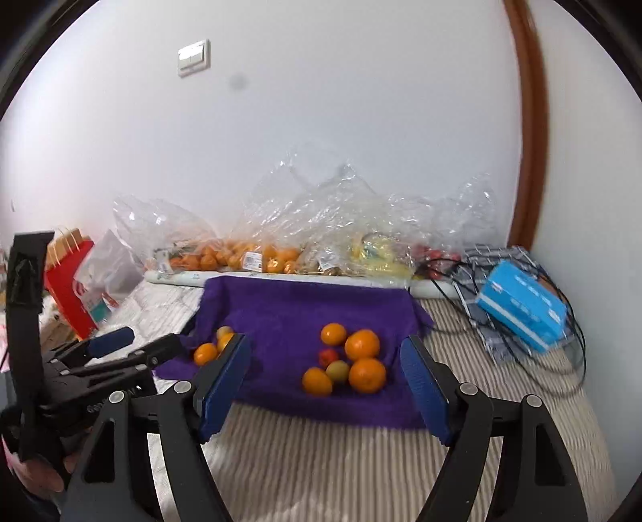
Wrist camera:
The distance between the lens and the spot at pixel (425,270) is 42 centimeters.
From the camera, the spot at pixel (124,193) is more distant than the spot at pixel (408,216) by 11 centimeters.
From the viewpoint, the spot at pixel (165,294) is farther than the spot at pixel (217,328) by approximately 9 centimeters.
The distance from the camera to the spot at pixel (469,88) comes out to 36 centimeters.
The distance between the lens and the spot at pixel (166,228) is 40 centimeters.
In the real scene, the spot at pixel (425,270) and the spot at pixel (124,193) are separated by 81 centimeters, point to point.
